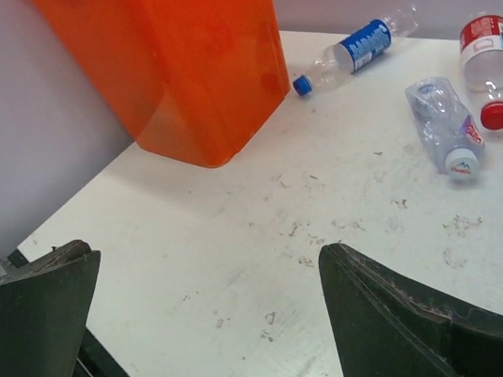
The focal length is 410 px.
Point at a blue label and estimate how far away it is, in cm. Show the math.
Pixel: (366, 44)
Opposite edges: (350, 54), (388, 30)
Apparent size = √((388 - 350)² + (54 - 30)²) = 45 px
True size ≈ 7.5 cm
Depth = focal length × true size / apparent size = 410 × 7.5 / 45 = 68.3 cm
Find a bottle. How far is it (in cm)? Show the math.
Pixel: (343, 58)
Opposite edges: (296, 92), (415, 7)
Apparent size = √((415 - 296)² + (92 - 7)²) = 146 px
True size ≈ 24.4 cm
Depth = focal length × true size / apparent size = 410 × 24.4 / 146 = 68.5 cm
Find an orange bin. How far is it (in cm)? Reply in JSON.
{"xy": [169, 36], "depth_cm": 49.3}
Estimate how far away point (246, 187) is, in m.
0.603
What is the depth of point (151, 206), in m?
0.654
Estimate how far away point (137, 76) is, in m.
0.568
